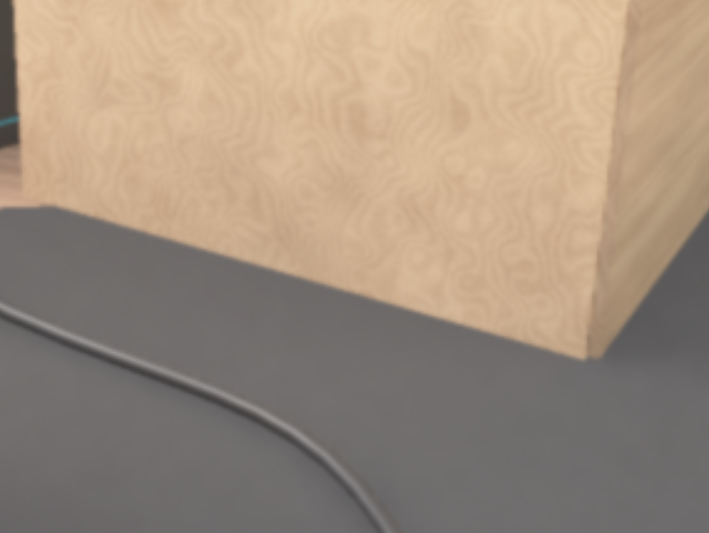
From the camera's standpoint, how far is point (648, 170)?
44.2 cm

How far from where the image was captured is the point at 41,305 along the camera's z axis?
1.504 ft

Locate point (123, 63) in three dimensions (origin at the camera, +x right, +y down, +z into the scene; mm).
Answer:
(-77, -67, 482)

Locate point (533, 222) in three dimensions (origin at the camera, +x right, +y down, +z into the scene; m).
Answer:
(0.053, -0.013, 0.431)

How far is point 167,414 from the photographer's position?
0.408 meters

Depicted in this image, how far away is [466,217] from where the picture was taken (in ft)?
1.449

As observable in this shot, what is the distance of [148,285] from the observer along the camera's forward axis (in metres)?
0.472

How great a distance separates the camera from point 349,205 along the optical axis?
18.13 inches

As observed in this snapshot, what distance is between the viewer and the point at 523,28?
40.7 cm

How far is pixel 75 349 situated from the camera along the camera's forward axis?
43.4 cm

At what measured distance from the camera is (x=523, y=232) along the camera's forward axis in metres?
0.434
